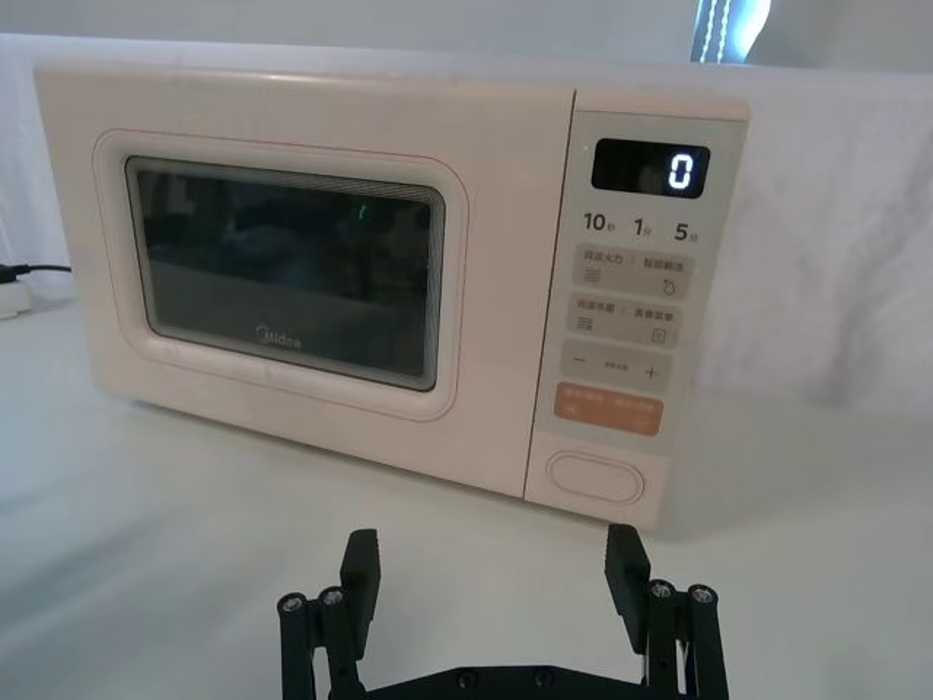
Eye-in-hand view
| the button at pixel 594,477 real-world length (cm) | 5.7 |
